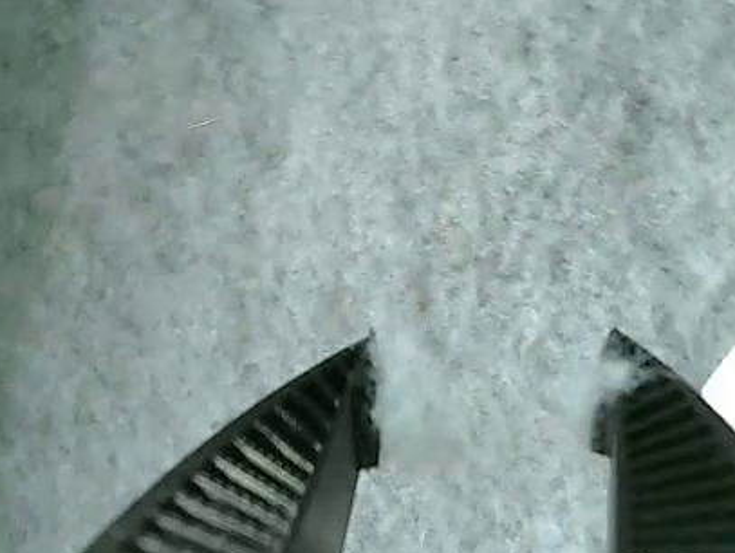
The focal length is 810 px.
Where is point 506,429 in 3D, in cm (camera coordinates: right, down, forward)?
(3.3, 3.6, 19.3)

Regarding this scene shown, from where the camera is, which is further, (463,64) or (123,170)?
(123,170)

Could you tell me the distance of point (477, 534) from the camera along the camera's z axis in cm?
20.3

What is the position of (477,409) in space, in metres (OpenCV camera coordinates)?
(0.026, 0.032, 0.196)

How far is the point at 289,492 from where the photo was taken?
0.102m

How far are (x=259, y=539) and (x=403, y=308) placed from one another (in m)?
0.111

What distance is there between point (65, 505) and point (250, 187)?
0.138 meters

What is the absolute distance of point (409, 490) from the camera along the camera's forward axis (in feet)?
0.692

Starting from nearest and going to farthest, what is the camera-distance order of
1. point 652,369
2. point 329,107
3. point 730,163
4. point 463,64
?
point 652,369 < point 730,163 < point 463,64 < point 329,107

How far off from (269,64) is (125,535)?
0.141 metres

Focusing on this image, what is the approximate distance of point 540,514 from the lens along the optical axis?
0.193 metres

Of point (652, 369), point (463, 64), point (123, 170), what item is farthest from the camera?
point (123, 170)

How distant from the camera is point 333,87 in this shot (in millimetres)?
199

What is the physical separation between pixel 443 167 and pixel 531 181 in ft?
0.072

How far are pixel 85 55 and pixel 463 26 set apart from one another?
120mm

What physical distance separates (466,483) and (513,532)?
0.016 meters

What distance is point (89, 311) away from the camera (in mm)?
260

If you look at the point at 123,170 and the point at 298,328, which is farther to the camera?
the point at 123,170

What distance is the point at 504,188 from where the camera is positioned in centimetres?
18.2

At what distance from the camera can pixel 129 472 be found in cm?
26.5

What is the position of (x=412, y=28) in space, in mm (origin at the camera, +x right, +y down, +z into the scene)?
(10, -57, 185)

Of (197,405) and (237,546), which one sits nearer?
(237,546)

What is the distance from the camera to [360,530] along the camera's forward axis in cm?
22.1
